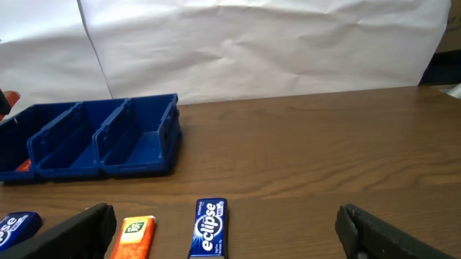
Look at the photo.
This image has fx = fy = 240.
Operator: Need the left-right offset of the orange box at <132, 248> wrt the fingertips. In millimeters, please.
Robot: My estimate is 107 mm left.
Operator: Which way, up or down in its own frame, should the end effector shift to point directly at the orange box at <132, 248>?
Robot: You'd move down.
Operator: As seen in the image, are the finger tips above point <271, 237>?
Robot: Yes.
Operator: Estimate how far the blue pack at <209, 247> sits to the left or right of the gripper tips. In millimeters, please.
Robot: Around 22 mm left.
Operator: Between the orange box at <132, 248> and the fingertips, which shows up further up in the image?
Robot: In the image, the fingertips appear further up.
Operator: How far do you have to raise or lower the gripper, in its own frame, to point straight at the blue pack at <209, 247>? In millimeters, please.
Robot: Shift 146 mm down.
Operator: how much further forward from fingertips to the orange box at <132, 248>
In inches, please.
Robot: Roughly 3.5 in.
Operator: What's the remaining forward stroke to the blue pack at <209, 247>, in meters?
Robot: 0.084 m.
